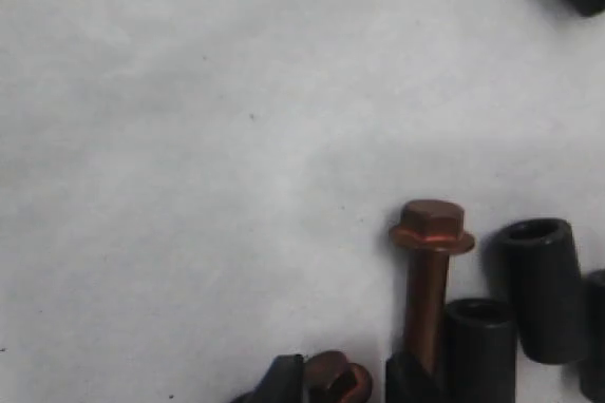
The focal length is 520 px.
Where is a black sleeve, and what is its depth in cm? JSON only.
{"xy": [481, 365], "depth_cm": 12.6}
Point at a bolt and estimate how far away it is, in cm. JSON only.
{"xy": [338, 382], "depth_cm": 12.1}
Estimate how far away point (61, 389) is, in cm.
12.7
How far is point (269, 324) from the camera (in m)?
0.132
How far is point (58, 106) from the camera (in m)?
0.112
